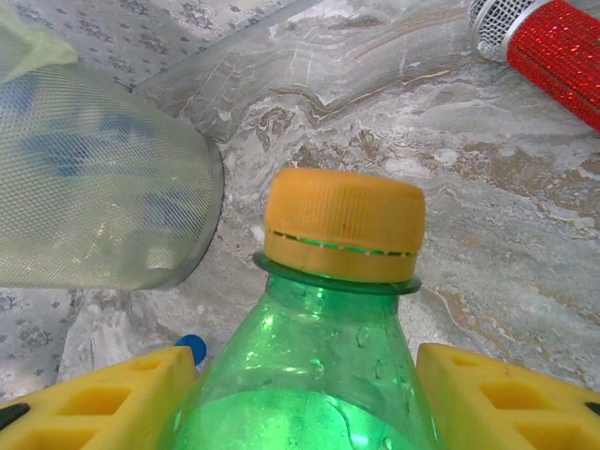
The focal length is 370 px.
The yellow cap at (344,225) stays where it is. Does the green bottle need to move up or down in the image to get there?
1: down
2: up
2
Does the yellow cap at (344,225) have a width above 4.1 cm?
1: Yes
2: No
2
